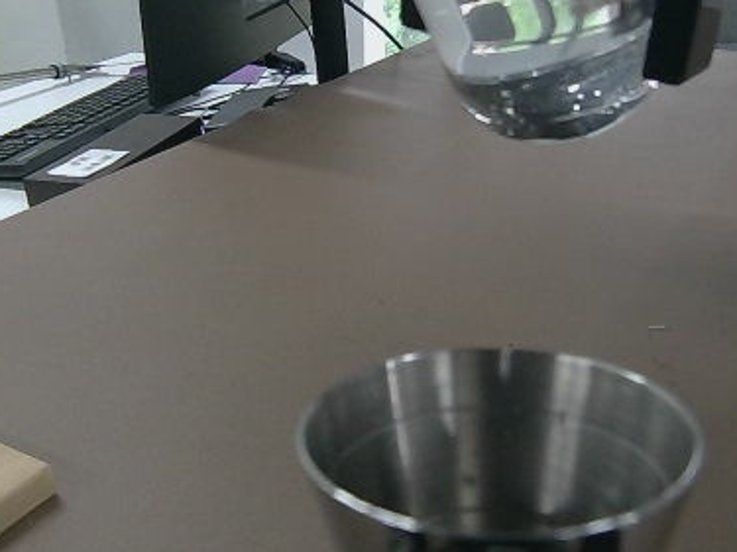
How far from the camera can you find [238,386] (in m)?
0.514

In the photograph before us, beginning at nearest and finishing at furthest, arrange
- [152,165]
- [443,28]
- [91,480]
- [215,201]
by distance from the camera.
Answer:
[443,28], [91,480], [215,201], [152,165]

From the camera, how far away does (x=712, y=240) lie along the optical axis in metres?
0.651

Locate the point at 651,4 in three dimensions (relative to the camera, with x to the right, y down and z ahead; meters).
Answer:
(0.050, -0.048, 0.157)

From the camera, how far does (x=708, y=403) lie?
1.561ft

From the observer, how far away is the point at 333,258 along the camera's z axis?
0.655 metres

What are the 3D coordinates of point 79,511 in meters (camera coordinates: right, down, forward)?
(-0.132, 0.108, 0.430)

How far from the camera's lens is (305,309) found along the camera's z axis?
58.9 cm

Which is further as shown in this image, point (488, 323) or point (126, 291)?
point (126, 291)

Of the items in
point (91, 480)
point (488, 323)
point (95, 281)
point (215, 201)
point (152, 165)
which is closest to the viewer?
point (91, 480)

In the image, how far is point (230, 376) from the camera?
52.5cm

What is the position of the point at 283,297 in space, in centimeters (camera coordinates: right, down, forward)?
(-5.5, 1.4, 60.7)

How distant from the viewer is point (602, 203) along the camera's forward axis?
72.5 cm

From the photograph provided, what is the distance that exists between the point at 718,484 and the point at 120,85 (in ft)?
4.009

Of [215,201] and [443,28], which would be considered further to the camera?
[215,201]

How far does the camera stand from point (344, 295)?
605mm

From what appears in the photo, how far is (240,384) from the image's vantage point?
1.693 feet

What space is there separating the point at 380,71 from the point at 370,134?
25.4cm

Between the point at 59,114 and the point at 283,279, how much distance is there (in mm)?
790

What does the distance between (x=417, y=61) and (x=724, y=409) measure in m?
0.789

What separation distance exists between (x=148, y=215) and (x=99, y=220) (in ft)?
0.125

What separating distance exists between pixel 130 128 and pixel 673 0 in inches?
39.17
